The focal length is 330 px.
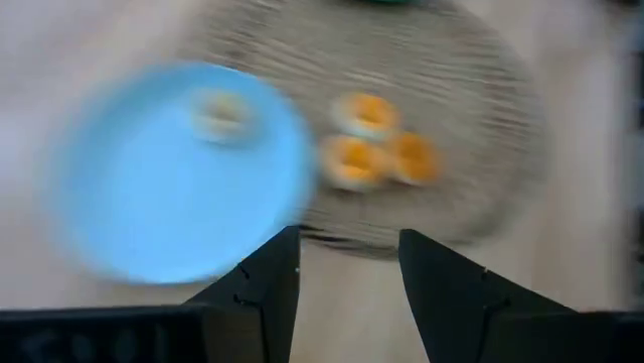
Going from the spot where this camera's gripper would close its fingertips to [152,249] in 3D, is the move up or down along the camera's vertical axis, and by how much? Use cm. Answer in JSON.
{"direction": "down", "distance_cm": 2.9}

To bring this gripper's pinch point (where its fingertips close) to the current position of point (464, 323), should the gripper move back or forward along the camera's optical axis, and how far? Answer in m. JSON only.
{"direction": "back", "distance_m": 0.040}

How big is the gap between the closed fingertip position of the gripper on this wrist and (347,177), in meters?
0.168

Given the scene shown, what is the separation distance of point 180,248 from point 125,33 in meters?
0.240

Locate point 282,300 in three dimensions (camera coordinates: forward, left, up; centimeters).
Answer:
(7.6, 1.0, -2.7)

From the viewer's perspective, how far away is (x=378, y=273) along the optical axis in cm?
27.1

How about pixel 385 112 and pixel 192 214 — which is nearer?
pixel 192 214

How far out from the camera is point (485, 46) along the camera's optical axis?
1.342ft

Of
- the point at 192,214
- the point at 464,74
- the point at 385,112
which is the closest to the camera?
the point at 192,214

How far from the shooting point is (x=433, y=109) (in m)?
0.351

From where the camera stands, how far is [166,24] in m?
0.342

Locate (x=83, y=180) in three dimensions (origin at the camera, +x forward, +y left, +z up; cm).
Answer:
(24.9, 18.7, 0.3)

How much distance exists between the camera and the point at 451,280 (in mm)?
74

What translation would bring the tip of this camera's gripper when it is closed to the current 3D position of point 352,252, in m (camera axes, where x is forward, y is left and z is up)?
(0.165, -0.013, -0.038)

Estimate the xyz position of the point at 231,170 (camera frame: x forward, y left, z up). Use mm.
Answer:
(280, 80, 12)

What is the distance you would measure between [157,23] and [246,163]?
19.4cm

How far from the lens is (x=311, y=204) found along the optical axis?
0.284 metres

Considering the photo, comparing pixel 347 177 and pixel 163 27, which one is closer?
pixel 347 177

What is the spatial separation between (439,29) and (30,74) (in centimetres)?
43.8

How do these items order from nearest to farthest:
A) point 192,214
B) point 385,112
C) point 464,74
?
point 192,214
point 385,112
point 464,74

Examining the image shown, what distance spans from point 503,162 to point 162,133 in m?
0.333

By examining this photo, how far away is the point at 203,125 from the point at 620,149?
1.511 ft

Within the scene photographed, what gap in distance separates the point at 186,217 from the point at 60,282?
95mm

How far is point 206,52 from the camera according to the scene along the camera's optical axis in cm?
33.4

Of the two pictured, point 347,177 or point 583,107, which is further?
point 583,107

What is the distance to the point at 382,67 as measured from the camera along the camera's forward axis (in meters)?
0.364

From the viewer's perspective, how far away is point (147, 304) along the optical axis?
232 millimetres
